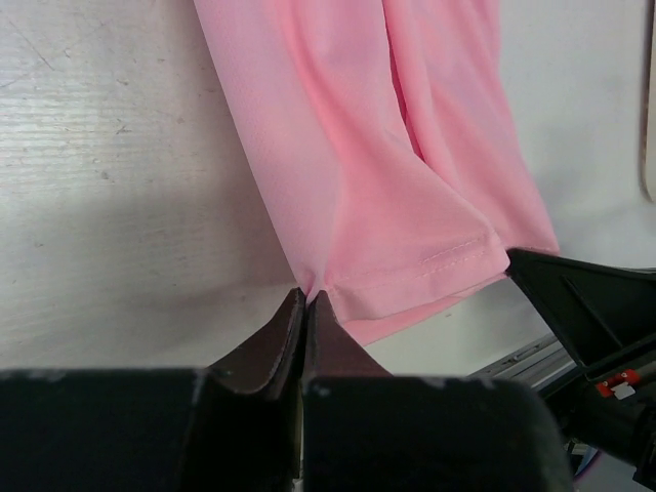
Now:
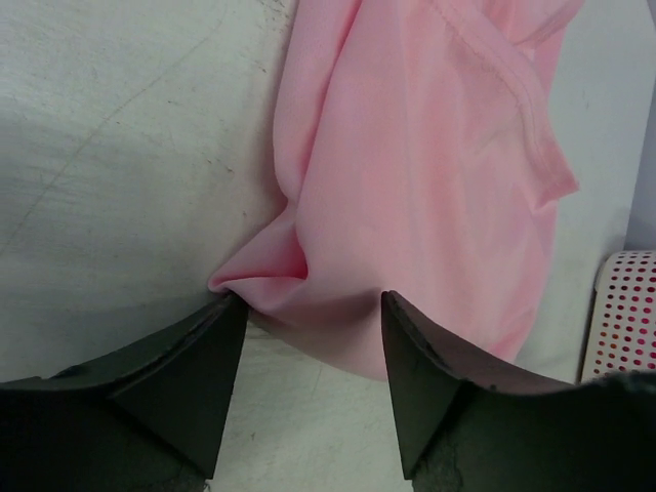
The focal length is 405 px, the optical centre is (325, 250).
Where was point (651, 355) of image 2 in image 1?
out of view
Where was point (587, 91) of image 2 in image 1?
out of view
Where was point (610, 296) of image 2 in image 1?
out of view
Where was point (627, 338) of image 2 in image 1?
out of view
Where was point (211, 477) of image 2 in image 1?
on the gripper
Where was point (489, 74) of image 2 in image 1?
out of view
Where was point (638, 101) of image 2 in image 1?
out of view
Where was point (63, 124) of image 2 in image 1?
out of view
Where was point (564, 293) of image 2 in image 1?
out of view
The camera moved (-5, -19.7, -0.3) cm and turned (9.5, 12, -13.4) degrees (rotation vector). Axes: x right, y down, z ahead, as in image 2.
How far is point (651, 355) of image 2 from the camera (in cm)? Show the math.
Same point in image 1: out of view, so can't triangulate
Depth by eye ≈ 42.5 cm
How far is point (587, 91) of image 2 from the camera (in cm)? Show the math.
Same point in image 1: out of view, so can't triangulate
Depth by eye ≈ 37.6 cm
